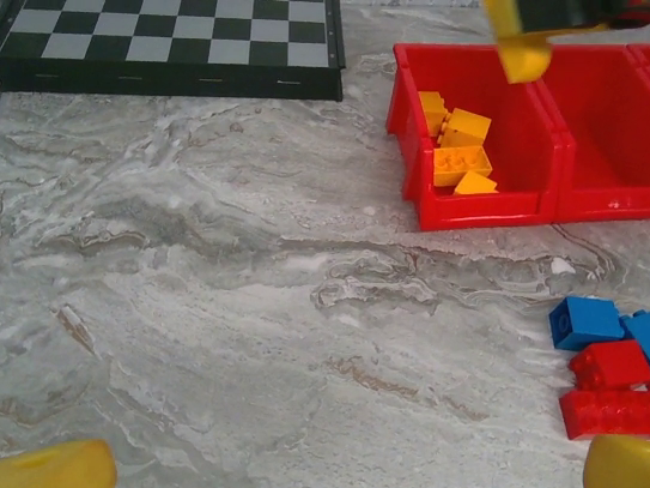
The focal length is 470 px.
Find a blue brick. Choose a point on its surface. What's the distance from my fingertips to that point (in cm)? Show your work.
Where the fingertips would meet: pixel (347, 465), depth ≈ 9.3 cm
Blue brick: pixel (583, 323), depth ≈ 35.5 cm
Forward = object depth − fingertip depth = 35.5 − 9.3 = 26.2 cm
Right of the fingertips ≈ 18.3 cm
Down from the fingertips ≈ -0.9 cm
Distance = √(forward² + right² + down²) = √(26.2² + 18.3² + (-0.9)²) = 32.0 cm
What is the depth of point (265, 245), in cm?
40.7
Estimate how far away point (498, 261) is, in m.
0.42
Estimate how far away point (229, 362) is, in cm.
35.1
